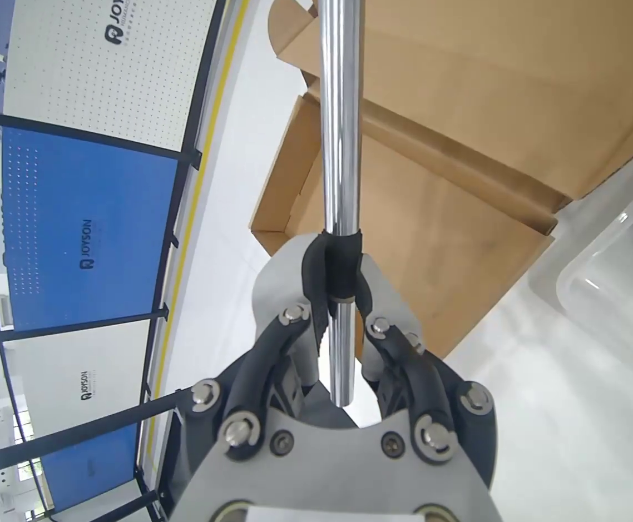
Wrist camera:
The rod at (338, 103) is at a depth of 9.7 cm.
The camera sees the spot at (286, 445) at a depth of 6.2 cm.
The estimated depth of the spot at (389, 247) from the camera is 33.6 cm.
The vector from the rod at (338, 103) to the spot at (555, 223) has a length of 19.5 cm.
Looking through the camera, the spot at (555, 223) is about 18.6 cm away.
Weighing the spot at (453, 130) against the spot at (414, 268) for camera distance, the nearer is the spot at (453, 130).
